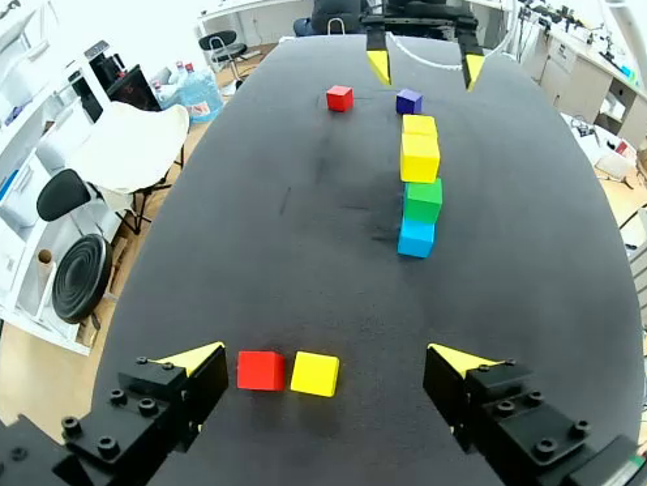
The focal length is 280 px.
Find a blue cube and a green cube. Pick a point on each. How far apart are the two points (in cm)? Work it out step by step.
Blue cube: pixel (418, 234), depth ~ 23.4 cm
Green cube: pixel (423, 196), depth ~ 21.8 cm
Gap in the image plane ~ 3.1 cm
Depth gap = 23.4 - 21.8 = 1.6 cm
Distance = sqrt(gap in the image plane**2 + depth gap**2) = sqrt(3.1**2 + 1.6**2) = 3.5 cm
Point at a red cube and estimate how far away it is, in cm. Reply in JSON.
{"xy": [261, 369], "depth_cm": 19.4}
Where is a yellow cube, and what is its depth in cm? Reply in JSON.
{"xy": [316, 371], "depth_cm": 19.1}
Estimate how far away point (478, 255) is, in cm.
25.0
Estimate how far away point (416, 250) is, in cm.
24.8
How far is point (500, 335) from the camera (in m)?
0.207
